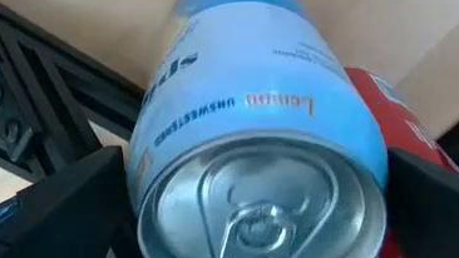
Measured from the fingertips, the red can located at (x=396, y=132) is 7 cm away.
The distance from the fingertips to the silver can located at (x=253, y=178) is 3 cm.
